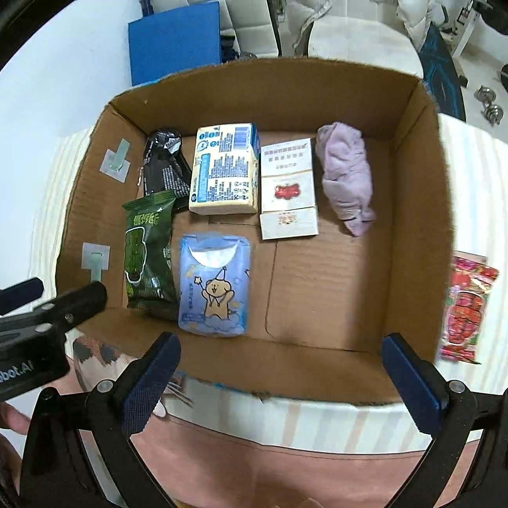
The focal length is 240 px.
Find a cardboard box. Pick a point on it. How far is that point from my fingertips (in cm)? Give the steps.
Where the fingertips would meet: at (282, 332), depth ≈ 12.9 cm
Cardboard box: at (287, 186), depth ≈ 23.1 cm
Forward = object depth - fingertip depth = 23.1 - 12.9 = 10.2 cm
Right of the fingertips ≈ 0.6 cm
Down from the fingertips ≈ -11.5 cm
Distance = √(forward² + right² + down²) = √(10.2² + 0.6² + (-11.5)²) = 15.4 cm
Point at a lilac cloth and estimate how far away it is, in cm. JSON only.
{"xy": [339, 149], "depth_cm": 19.2}
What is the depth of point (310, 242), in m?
0.240
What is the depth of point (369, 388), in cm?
14.0
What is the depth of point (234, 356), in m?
0.182
